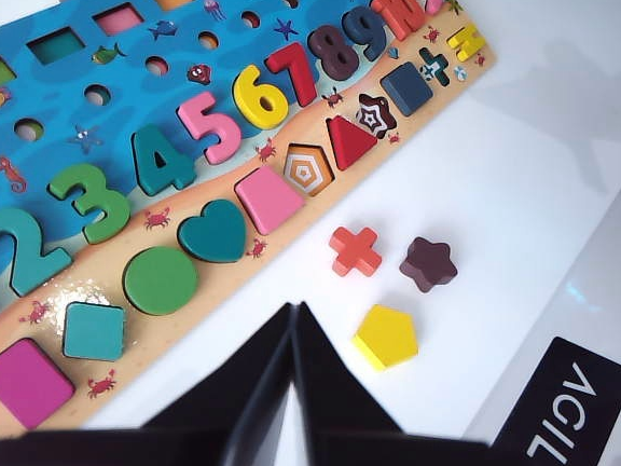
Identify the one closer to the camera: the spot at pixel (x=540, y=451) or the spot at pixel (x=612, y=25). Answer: That's the spot at pixel (x=540, y=451).
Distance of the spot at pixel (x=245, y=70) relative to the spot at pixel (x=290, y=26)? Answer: 5.8cm
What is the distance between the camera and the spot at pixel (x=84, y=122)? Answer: The camera is 24.9cm from the spot at pixel (x=84, y=122).
